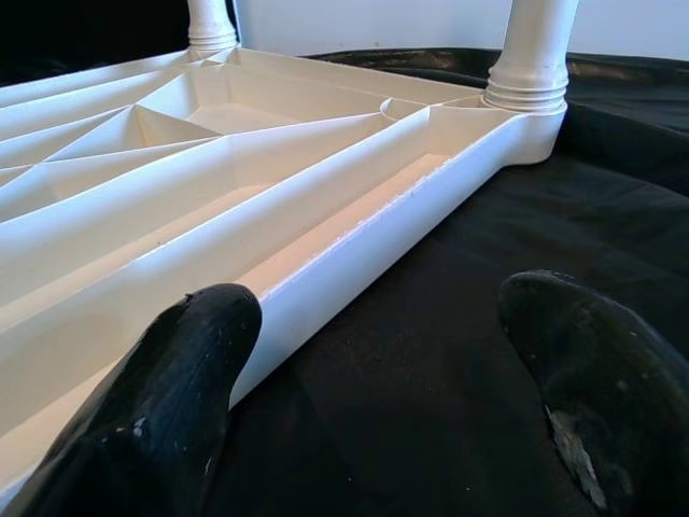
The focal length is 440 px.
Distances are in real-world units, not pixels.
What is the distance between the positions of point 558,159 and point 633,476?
0.254 meters

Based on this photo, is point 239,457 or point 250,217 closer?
point 239,457

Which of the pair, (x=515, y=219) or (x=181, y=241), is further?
(x=515, y=219)

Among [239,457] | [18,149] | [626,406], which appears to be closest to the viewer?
[626,406]

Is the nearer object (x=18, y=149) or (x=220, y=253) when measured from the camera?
(x=220, y=253)

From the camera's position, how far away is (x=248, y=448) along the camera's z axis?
13.2 cm

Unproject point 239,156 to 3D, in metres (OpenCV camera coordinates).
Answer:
(-0.057, -0.053, 0.241)

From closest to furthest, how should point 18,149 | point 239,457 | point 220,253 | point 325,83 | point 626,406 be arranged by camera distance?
point 626,406 < point 239,457 < point 220,253 < point 18,149 < point 325,83

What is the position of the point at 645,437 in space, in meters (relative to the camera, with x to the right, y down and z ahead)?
(0.043, 0.026, 0.060)

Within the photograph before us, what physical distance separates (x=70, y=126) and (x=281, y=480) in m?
0.249

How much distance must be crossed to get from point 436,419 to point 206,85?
35.0 centimetres

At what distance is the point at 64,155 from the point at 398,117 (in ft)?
0.648

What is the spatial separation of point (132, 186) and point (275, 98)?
0.199 m

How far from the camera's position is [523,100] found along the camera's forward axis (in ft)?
0.831

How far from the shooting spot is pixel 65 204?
18.0 cm

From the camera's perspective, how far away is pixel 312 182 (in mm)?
204

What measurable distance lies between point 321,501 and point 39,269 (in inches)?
6.01

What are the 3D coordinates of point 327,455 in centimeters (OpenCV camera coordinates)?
(-0.4, 6.1, 12.8)

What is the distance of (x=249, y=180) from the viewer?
0.254 metres

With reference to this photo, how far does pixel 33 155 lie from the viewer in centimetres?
25.0

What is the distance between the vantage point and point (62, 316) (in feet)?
0.429

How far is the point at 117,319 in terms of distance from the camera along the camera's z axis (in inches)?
5.66

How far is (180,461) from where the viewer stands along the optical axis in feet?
0.206
